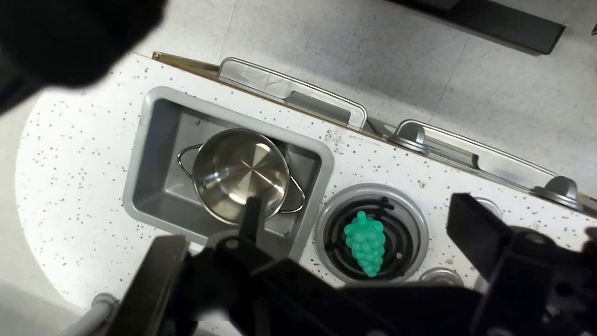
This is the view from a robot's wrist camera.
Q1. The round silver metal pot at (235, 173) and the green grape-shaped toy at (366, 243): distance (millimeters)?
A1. approx. 207 millimetres

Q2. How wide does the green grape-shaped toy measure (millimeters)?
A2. approx. 47 millimetres

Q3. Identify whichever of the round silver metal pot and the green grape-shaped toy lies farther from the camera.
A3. the round silver metal pot

